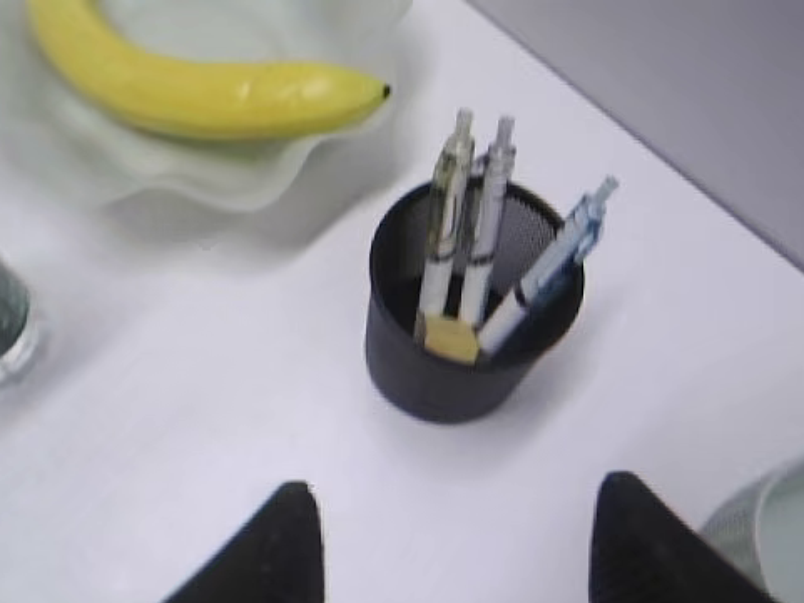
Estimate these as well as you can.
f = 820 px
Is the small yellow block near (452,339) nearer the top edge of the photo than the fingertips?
Yes.

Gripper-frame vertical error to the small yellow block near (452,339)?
Down by 5.7 cm.

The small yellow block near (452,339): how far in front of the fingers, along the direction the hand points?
21.8 cm.

